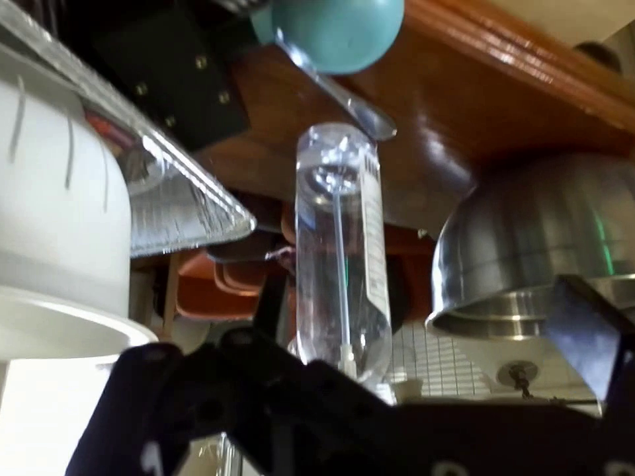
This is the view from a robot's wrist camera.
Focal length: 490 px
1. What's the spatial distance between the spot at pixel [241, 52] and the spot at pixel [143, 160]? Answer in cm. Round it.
12 cm
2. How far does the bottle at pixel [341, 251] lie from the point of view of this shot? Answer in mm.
342 mm
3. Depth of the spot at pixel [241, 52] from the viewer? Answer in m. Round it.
0.29 m
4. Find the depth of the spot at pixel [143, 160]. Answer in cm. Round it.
36 cm
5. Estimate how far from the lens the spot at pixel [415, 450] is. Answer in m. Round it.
0.07 m
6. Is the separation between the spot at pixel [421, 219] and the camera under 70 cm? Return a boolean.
true
